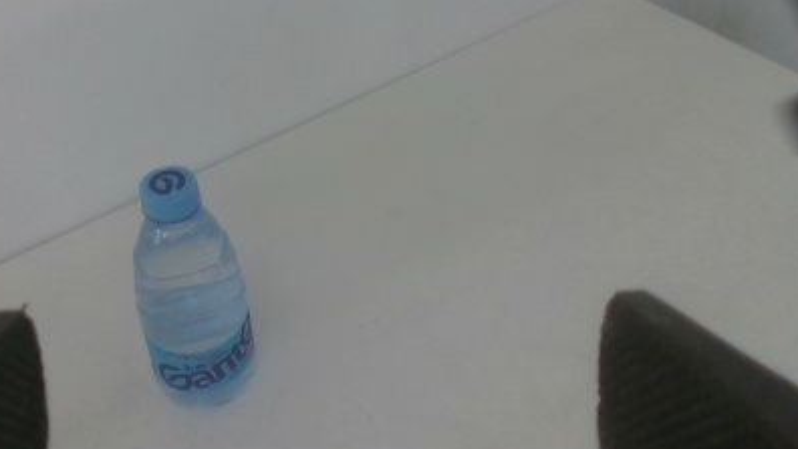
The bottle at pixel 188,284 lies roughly 39.0 centimeters from the fingertips.
